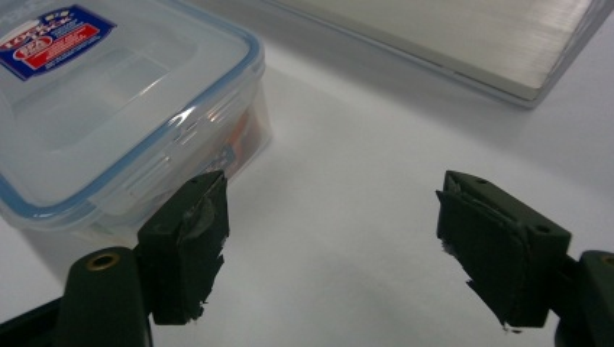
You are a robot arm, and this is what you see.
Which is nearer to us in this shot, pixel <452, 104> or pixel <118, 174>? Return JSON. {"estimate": "pixel <118, 174>"}
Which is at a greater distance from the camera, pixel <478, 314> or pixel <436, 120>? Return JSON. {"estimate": "pixel <436, 120>"}
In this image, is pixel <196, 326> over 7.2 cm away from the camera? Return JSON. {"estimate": true}
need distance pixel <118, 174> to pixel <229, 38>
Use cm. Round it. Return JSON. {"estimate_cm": 9}
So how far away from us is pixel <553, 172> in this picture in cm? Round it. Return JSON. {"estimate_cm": 18}
